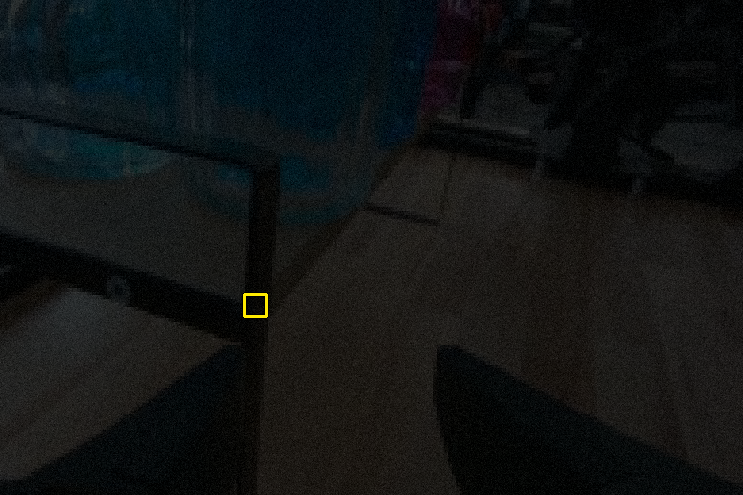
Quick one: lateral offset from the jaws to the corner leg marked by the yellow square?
The left-right offset of the corner leg marked by the yellow square with respect to the end effector is 0.020 m left.
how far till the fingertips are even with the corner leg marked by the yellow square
Depth-wise, along the approach, the corner leg marked by the yellow square lies in front of the fingers by 0.024 m.
